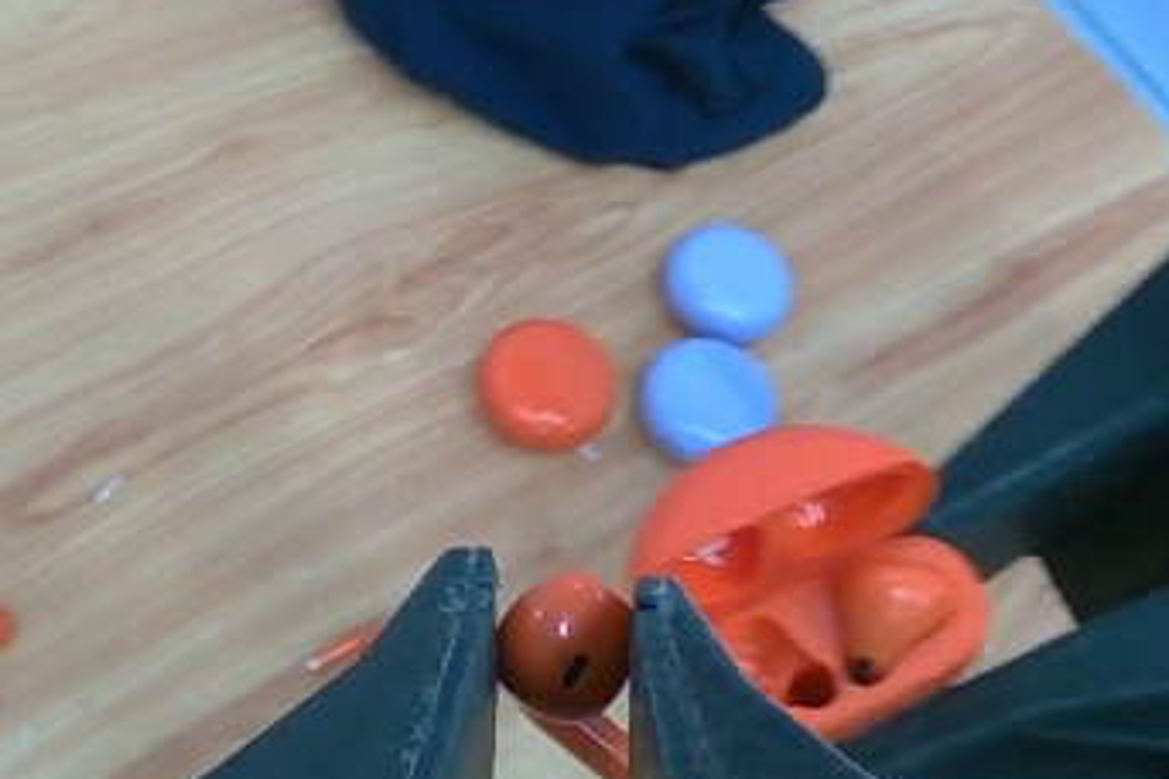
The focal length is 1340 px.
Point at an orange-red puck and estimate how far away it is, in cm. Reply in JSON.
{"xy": [552, 384], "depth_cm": 45.9}
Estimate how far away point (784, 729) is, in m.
0.10
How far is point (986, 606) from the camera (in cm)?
18.8
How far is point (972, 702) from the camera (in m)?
0.19
